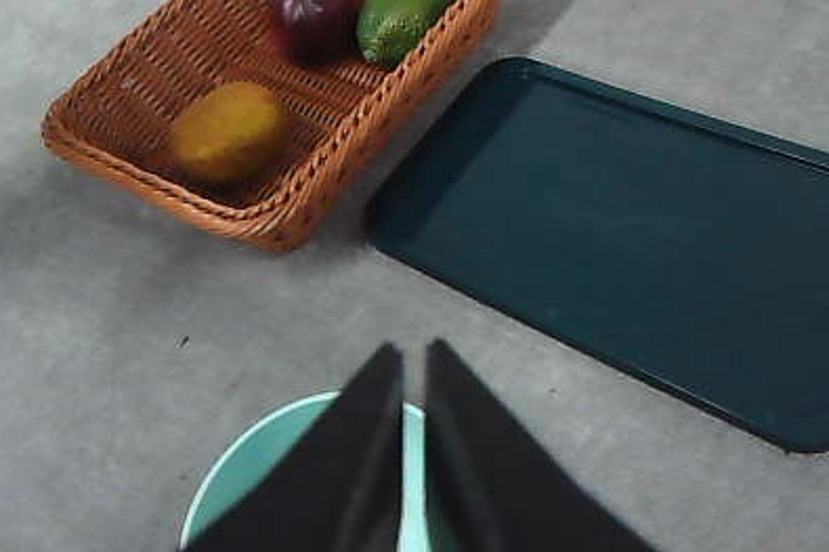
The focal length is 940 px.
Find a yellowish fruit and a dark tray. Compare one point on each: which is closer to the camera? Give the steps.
Yellowish fruit: pixel (227, 133), depth ≈ 53.6 cm
Dark tray: pixel (666, 246), depth ≈ 48.6 cm
Depths: 48.6 < 53.6
Closer to the camera: dark tray
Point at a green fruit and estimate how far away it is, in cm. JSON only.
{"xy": [406, 9], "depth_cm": 57.1}
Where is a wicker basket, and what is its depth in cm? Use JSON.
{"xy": [139, 99], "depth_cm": 60.1}
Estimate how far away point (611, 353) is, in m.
0.450
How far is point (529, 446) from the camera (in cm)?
9.3
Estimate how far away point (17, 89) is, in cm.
68.7
